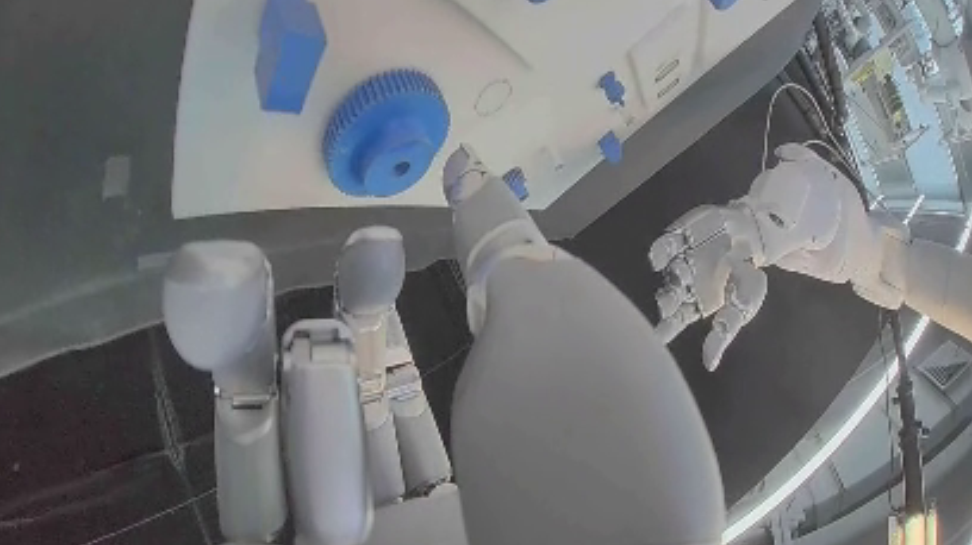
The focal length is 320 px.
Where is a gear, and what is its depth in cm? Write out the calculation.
Position in the image: (387, 129)
Endpoints: (346, 191), (424, 74)
Size in pixels = √((424 - 346)² + (191 - 74)²) = 141 px
Actual size ≈ 5.5 cm
Distance = focal length × actual size / size in pixels = 320 × 5.5 / 141 = 12.5 cm
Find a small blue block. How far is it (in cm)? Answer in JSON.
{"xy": [289, 46], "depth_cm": 6.1}
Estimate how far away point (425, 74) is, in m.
0.125
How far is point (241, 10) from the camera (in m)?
0.064
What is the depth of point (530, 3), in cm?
10.1
